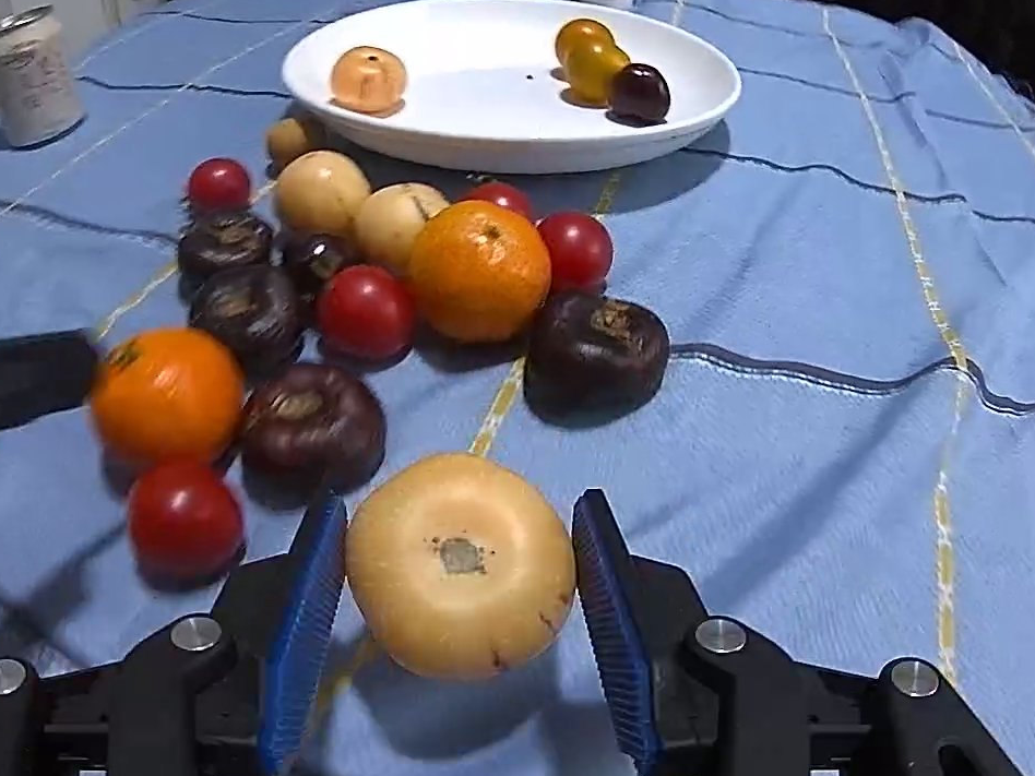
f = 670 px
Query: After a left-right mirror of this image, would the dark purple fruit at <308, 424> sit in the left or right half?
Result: right
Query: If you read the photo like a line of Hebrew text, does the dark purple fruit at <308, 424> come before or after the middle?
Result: after
